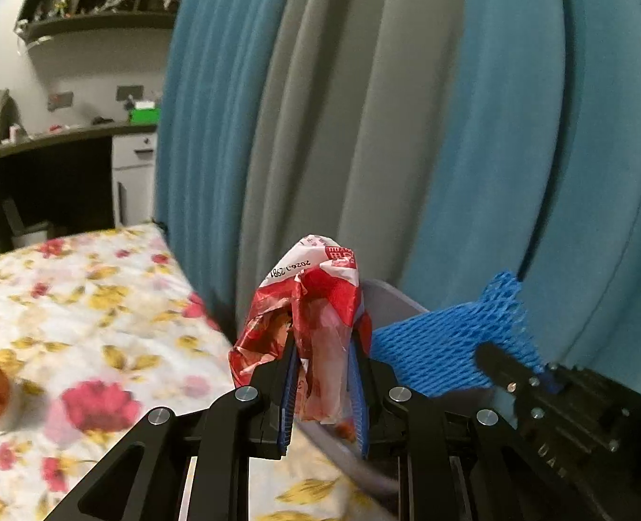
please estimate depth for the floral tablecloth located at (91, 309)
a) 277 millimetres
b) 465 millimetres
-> a
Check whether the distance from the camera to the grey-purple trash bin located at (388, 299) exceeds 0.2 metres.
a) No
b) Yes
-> b
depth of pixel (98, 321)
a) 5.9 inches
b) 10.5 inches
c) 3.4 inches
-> b
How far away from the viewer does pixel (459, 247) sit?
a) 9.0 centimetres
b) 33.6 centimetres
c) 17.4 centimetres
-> b
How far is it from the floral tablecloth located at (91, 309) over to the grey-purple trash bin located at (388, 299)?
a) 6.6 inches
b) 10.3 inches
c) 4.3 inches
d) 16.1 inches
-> d
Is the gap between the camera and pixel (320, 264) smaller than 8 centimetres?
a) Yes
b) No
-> b
